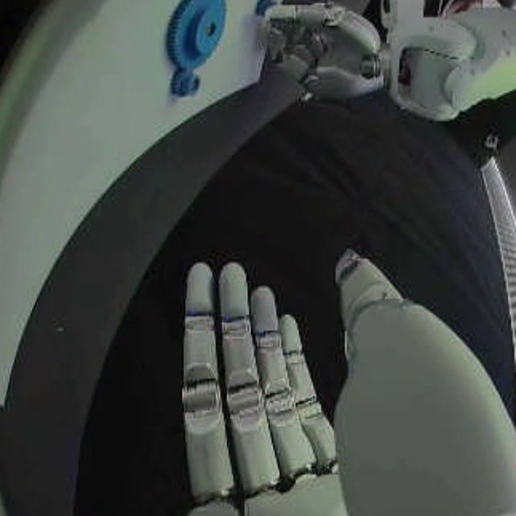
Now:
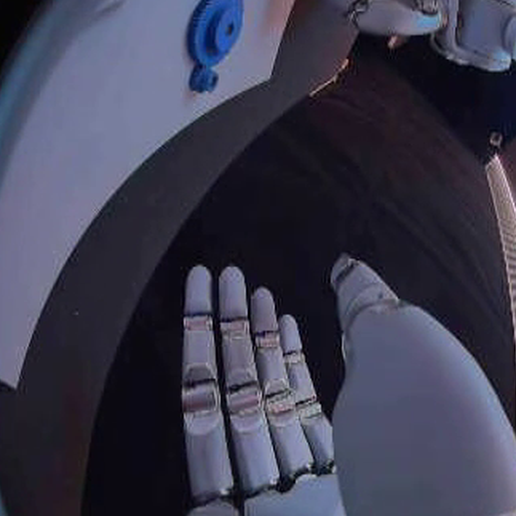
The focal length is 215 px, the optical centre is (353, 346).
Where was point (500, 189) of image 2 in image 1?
[497, 192]
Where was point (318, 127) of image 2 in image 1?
[314, 130]
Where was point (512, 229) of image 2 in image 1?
[509, 232]
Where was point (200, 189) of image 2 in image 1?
[188, 192]
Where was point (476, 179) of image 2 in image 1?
[473, 183]
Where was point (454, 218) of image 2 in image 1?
[451, 221]
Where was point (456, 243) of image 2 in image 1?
[452, 247]
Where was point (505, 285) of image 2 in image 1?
[503, 288]
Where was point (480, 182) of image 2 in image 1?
[476, 186]
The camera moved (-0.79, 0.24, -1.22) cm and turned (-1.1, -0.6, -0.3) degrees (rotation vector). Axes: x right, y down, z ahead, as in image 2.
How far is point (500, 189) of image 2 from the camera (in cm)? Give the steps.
Match in image 1: (497, 192)
Lens distortion: too large to triangulate
Depth ≈ 168.3 cm
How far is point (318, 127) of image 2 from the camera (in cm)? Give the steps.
Match in image 1: (314, 130)
Lens distortion: too large to triangulate
Depth ≈ 85.0 cm
